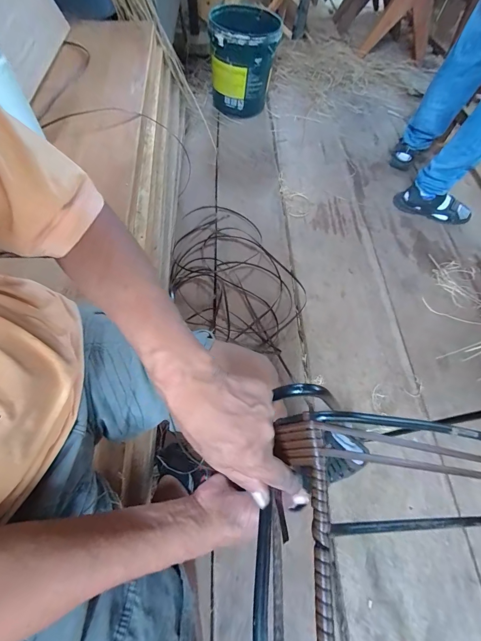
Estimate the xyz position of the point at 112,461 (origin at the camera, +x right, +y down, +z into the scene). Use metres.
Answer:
(-0.224, 0.246, 0.535)

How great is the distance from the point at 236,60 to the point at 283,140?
1.165ft

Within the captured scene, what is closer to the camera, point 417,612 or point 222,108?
point 417,612

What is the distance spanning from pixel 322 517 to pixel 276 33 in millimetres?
1616

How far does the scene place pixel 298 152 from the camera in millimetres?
1373

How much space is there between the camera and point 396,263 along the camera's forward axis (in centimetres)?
110.4

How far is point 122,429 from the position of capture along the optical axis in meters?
0.421

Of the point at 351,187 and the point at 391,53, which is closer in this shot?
the point at 351,187

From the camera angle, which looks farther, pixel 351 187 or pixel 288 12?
pixel 288 12

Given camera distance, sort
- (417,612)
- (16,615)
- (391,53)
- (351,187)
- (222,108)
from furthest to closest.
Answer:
(391,53) → (222,108) → (351,187) → (417,612) → (16,615)

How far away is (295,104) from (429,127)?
0.733 metres

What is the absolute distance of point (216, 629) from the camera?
2.025 ft

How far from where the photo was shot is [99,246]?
10.78 inches

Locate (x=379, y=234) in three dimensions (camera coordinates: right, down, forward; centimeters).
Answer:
(52.6, -32.5, 116.6)

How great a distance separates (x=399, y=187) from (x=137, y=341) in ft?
4.397

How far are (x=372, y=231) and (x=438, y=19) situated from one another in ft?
5.850

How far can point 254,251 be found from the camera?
42.39 inches

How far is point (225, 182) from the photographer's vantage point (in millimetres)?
1257

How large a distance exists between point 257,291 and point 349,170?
29.97 inches

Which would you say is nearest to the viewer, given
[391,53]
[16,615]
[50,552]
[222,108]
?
[16,615]

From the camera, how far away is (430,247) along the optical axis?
3.697 feet

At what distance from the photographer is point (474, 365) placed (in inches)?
34.72

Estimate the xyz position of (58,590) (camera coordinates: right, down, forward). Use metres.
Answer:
(-0.146, 0.217, 0.246)
